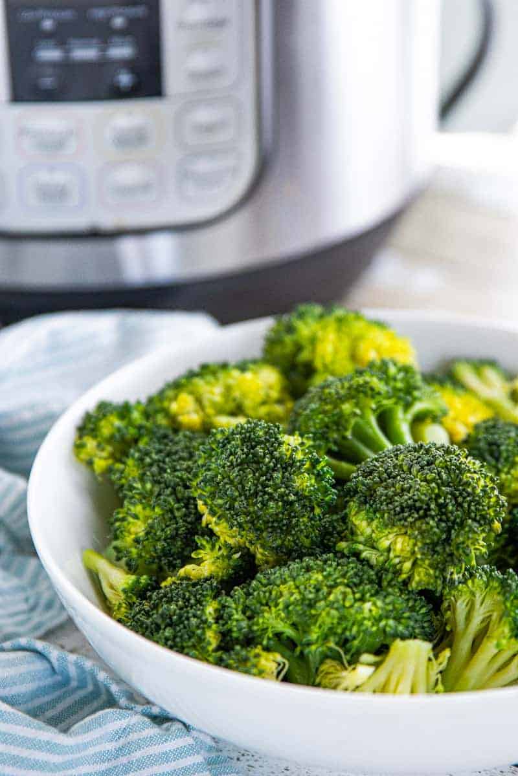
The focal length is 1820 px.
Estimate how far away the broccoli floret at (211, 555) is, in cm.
48.9
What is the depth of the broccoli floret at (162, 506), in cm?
50.7
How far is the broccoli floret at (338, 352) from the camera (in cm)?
57.1
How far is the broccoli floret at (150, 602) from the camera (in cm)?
48.0
